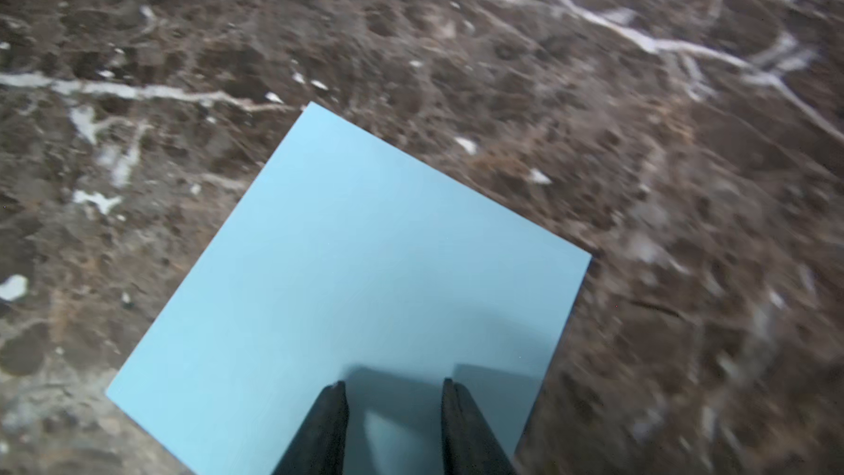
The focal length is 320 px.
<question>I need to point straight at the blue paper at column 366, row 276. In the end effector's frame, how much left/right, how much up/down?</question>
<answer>9 millimetres to the left, then 20 millimetres up</answer>
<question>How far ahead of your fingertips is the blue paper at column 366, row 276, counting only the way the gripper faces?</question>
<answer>29 millimetres</answer>
